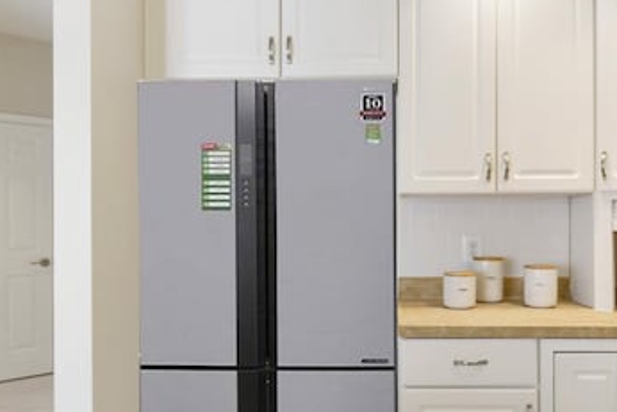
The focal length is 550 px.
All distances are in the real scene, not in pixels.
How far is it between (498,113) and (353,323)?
993 millimetres

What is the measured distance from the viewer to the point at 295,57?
2.21m

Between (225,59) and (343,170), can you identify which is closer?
(343,170)

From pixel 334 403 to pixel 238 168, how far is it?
0.84 metres

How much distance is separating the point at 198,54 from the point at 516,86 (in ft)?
4.07

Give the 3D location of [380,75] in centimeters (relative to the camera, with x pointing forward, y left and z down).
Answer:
(216, -29, -50)

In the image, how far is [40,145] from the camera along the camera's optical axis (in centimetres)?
489

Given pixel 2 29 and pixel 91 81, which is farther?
pixel 2 29

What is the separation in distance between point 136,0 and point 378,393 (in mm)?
1705

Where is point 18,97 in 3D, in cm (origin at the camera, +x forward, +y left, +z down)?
(480, 223, -84)

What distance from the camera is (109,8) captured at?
206cm

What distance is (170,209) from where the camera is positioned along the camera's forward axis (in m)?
1.91

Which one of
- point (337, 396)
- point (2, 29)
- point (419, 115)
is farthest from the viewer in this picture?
point (2, 29)

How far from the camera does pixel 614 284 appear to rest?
1.98 m

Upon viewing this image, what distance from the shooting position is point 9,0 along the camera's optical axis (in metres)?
4.03

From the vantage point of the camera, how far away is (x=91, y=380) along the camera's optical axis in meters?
1.90

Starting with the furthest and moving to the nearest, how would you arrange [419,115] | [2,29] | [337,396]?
[2,29]
[419,115]
[337,396]

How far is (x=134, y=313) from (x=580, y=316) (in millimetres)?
1660

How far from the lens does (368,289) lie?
1.79 m

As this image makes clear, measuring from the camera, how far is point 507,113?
207 centimetres

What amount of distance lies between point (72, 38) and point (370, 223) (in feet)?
3.72

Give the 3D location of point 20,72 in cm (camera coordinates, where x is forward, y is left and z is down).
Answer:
(480, 221, -104)

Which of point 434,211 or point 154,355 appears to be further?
point 434,211
